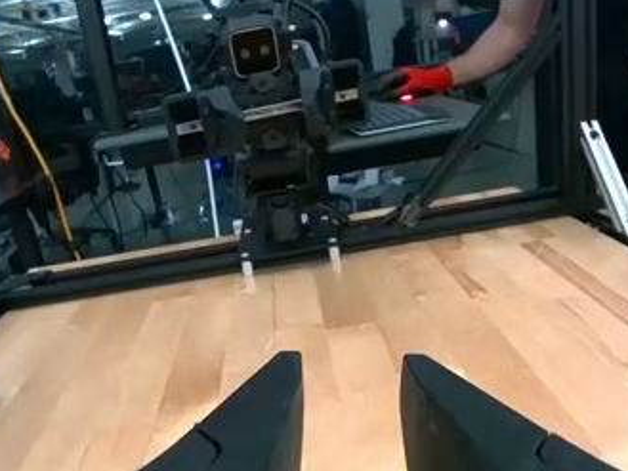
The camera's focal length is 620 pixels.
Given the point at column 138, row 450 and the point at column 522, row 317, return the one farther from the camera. point at column 522, row 317
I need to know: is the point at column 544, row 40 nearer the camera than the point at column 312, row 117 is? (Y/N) N
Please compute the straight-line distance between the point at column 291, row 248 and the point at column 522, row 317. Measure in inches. 12.2
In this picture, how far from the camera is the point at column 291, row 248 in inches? 29.8
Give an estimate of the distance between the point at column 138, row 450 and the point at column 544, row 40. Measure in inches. 24.1
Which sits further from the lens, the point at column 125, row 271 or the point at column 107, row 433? point at column 125, row 271
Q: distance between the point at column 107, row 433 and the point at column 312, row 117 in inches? 12.2
